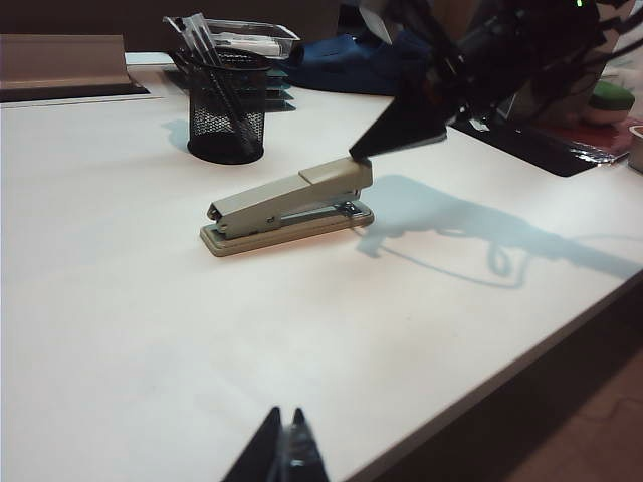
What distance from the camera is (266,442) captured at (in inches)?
3.36

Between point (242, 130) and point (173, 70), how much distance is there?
0.33m

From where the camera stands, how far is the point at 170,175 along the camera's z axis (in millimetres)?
443

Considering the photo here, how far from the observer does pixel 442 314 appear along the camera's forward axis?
1.092 feet

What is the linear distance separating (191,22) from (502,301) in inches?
15.71

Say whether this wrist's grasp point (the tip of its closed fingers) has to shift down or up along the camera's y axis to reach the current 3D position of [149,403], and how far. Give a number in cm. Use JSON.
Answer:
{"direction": "down", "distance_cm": 4.6}

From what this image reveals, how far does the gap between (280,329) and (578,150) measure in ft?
1.91

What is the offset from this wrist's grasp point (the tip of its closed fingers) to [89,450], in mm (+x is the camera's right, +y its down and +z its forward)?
(-103, 60, 119)

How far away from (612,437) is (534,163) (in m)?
0.72

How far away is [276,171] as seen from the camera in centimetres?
48.6

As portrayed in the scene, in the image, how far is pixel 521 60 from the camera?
0.33 metres

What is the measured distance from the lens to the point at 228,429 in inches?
9.19

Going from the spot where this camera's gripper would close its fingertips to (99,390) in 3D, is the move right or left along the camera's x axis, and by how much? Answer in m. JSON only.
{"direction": "left", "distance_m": 0.112}

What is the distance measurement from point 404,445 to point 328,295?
0.387 ft

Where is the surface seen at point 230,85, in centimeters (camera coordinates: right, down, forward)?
(-9.7, -15.2, 44.3)

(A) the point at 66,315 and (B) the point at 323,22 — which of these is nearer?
(A) the point at 66,315

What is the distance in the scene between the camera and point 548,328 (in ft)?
1.11

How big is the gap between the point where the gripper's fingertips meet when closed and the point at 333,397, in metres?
0.17

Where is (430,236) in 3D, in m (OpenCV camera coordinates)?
(0.093, -0.005, 0.421)

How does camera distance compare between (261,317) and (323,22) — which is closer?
(261,317)

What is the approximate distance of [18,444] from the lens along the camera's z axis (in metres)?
0.21

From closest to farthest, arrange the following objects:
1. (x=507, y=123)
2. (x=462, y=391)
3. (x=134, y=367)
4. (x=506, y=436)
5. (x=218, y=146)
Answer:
(x=134, y=367), (x=462, y=391), (x=218, y=146), (x=507, y=123), (x=506, y=436)

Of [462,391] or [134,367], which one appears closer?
[134,367]

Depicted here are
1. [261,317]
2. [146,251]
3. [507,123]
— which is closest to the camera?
[261,317]

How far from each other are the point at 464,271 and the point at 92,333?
0.28 meters

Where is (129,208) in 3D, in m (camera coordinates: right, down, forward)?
(-0.169, -0.028, 0.386)

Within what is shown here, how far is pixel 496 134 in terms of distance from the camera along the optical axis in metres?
0.69
